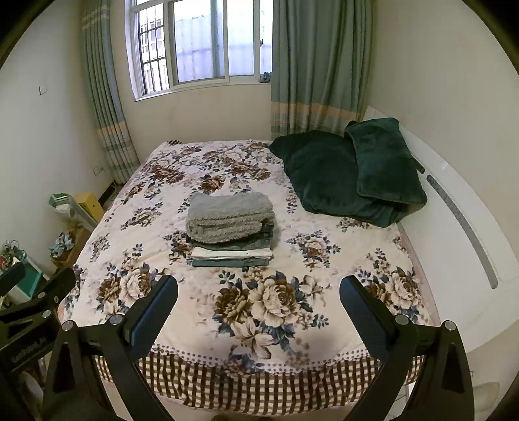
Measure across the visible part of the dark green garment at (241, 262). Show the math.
True span ≈ 32.4 cm
Opposite edges: (192, 264), (269, 262)
Span in pixels = √((269 − 192)² + (264 − 262)²) = 77 px
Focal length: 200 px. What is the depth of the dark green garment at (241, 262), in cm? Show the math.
Depth = focal length × true span / span in pixels = 200 × 32.4 / 77 = 84.2 cm
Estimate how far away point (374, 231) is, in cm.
95.5
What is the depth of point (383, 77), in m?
1.098
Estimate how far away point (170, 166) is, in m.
1.394
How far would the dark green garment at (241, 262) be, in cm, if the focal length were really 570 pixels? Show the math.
Depth = focal length × true span / span in pixels = 570 × 32.4 / 77 = 239.8 cm
